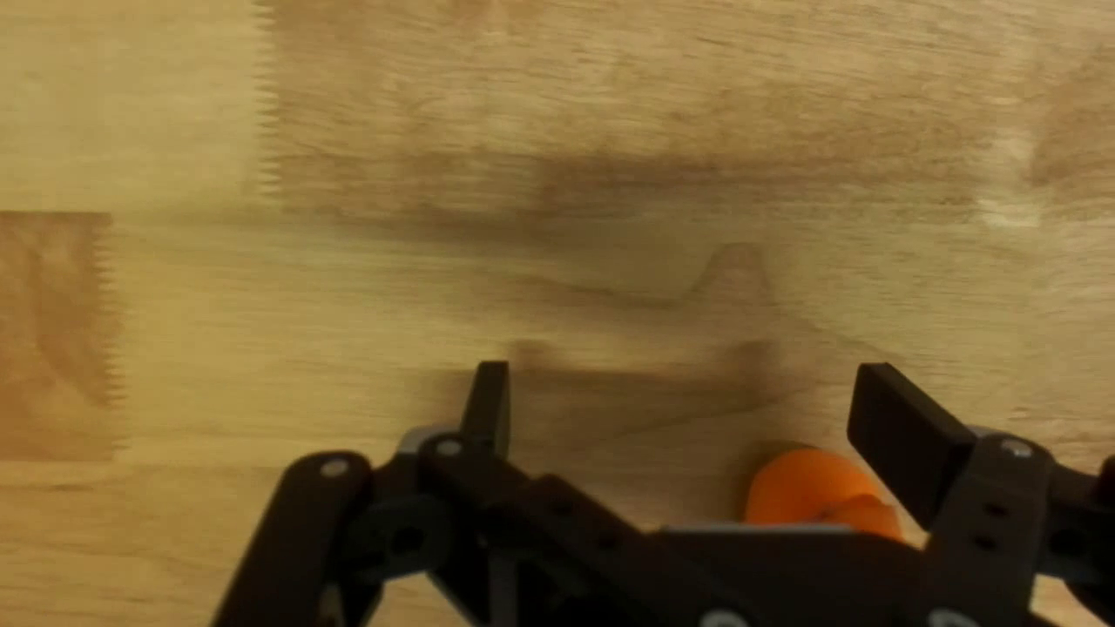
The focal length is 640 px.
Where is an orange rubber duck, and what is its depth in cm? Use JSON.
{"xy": [806, 491], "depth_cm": 17.1}
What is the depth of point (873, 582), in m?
0.085
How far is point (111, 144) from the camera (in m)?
0.187
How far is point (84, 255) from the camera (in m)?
0.192
